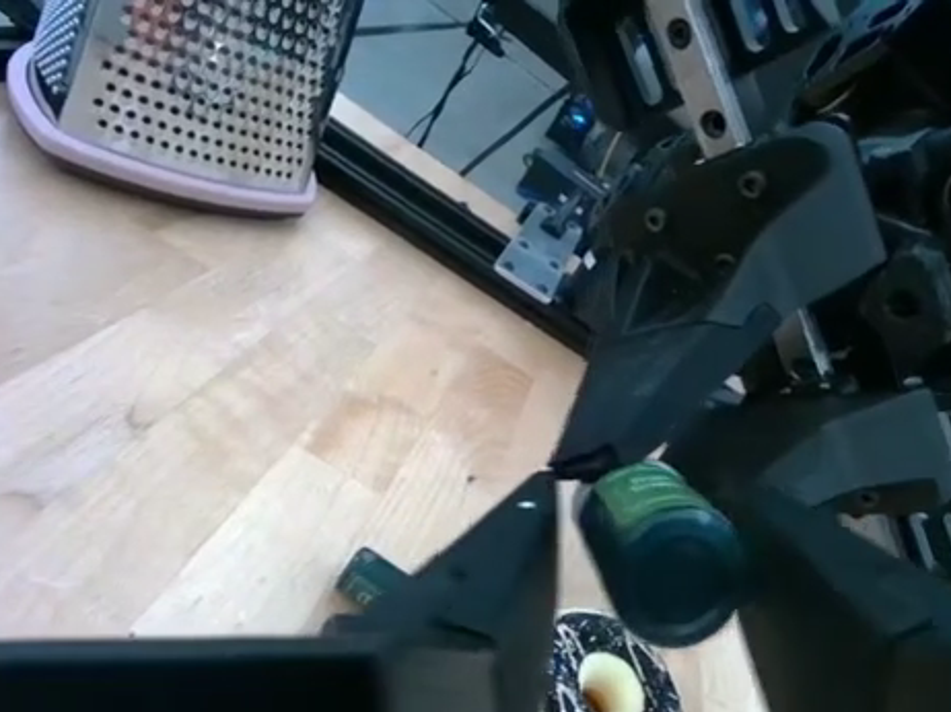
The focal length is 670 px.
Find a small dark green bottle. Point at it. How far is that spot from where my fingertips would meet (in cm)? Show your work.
Where the fingertips would meet: pixel (637, 494), depth ≈ 11.0 cm
Small dark green bottle: pixel (657, 554), depth ≈ 8.3 cm
Forward = object depth - fingertip depth = 8.3 - 11.0 = -2.7 cm
Right of the fingertips ≈ 0.0 cm
Down from the fingertips ≈ 0.3 cm
Total distance = √(forward² + right² + down²) = √((-2.7)² + 0.0² + 0.3²) = 2.7 cm
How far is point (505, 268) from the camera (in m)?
0.506
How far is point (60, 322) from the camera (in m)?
0.279
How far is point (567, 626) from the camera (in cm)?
27.8
